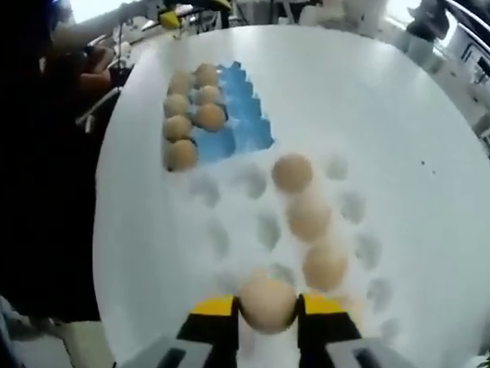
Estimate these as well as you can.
[request] Is a gripper opening of 73 mm wide enough to fit around the tan egg at x=293, y=168?
[reply] yes
[request] Should the brown egg at x=267, y=299 go down or up in the frame in order to reach the blue egg tray at x=245, y=134?
[reply] up
[request] In the image, should the tan egg at x=293, y=168 move up or down to reach the brown egg at x=267, y=299?
[reply] down
[request] Toward the blue egg tray at x=245, y=134: does the brown egg at x=267, y=299 go closer to the camera or farther from the camera?
[reply] farther
[request] When the tan egg at x=293, y=168 is moved over to the brown egg at x=267, y=299, does it end up farther from the camera or closer to it?
[reply] closer
